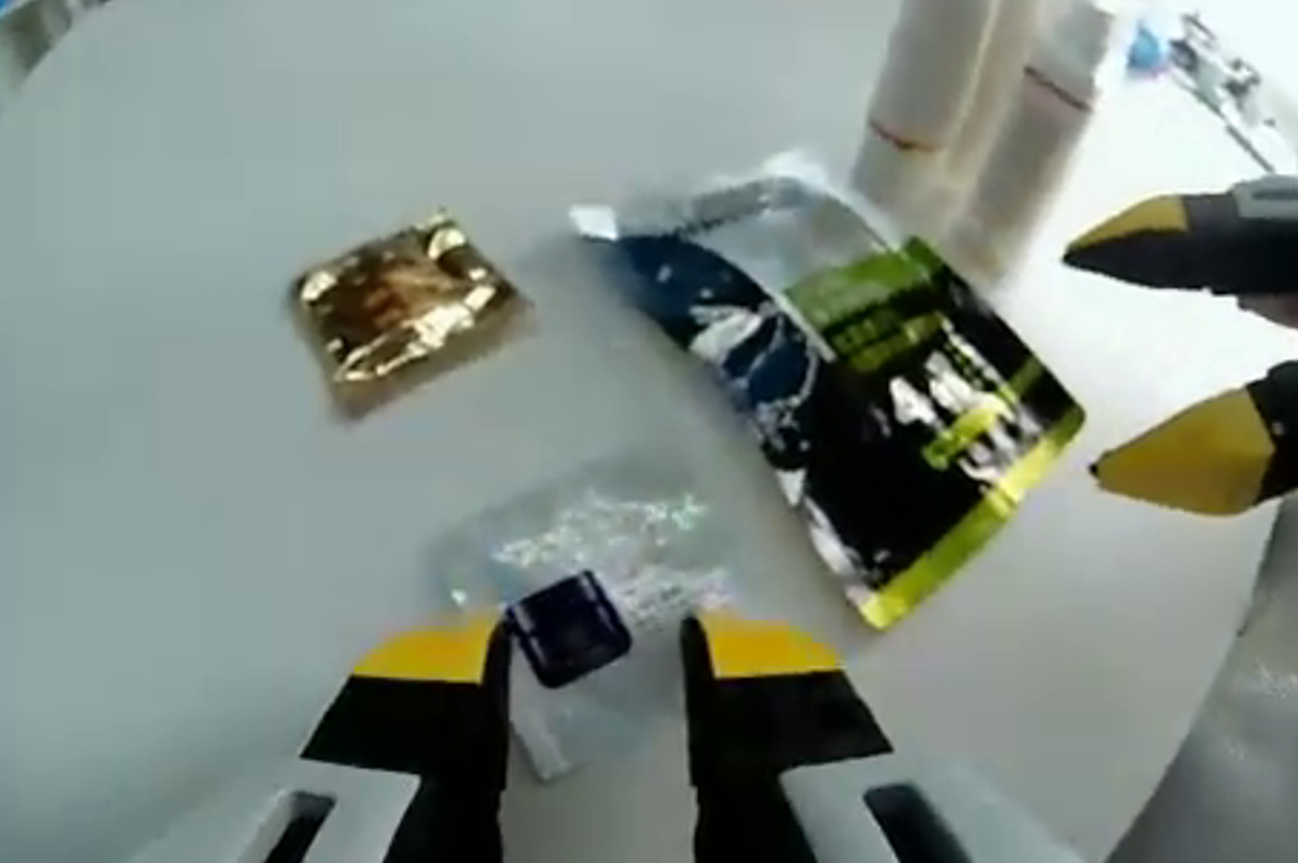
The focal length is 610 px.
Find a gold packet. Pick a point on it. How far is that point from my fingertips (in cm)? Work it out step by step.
Where the fingertips would meet: pixel (562, 597), depth ≈ 12.4 cm
Gold packet: pixel (410, 304), depth ≈ 18.4 cm
Ahead = object depth − fingertip depth = 18.4 − 12.4 = 6.0 cm
Right of the fingertips ≈ -4.8 cm
Down from the fingertips ≈ -6.9 cm
Distance = √(ahead² + right² + down²) = √(6.0² + (-4.8)² + (-6.9)²) = 10.3 cm
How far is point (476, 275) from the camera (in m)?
0.19
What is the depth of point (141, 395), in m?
0.16
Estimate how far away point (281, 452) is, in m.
0.15
